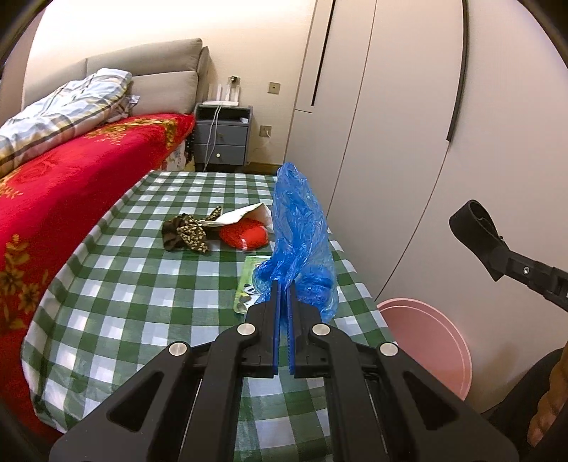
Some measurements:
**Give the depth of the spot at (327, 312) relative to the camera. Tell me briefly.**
Roughly 13 cm.

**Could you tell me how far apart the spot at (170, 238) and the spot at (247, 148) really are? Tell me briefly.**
Straight line: 106 cm.

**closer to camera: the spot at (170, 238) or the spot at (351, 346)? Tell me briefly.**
The spot at (351, 346) sits closer.

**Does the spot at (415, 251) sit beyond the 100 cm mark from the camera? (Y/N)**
N

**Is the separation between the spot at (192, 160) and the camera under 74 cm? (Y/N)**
N

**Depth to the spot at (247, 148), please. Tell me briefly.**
124 cm or so.

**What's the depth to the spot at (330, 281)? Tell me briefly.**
Roughly 14 cm.

